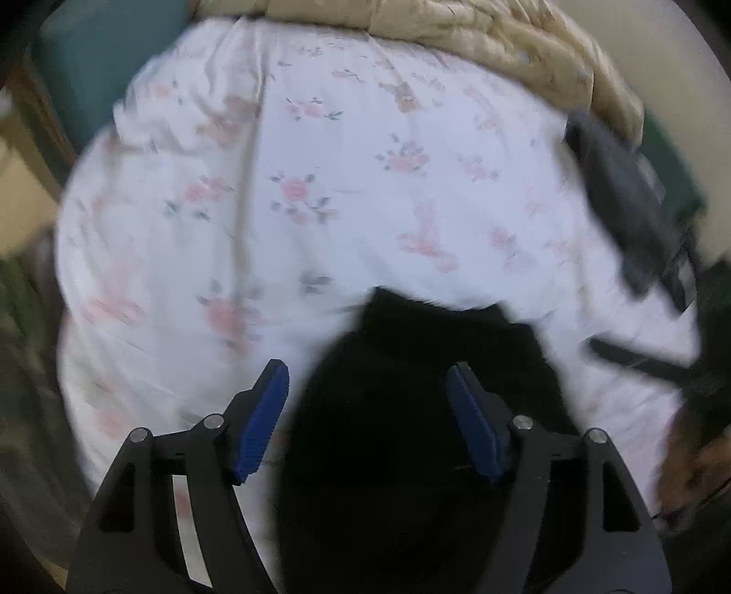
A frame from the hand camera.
Quick check: how far is the point at [352, 357] from the white floral bedsheet @ [319, 182] in centimetres? 13.2
Is it the point at [551, 107] or the point at [295, 292] that's farther from the camera? point at [551, 107]
camera to the white floral bedsheet @ [319, 182] distance pls
(in centimetres) 20.2
Is the gap between the camera and the point at [352, 357] smaller than 8 centimetres? Answer yes or no. no
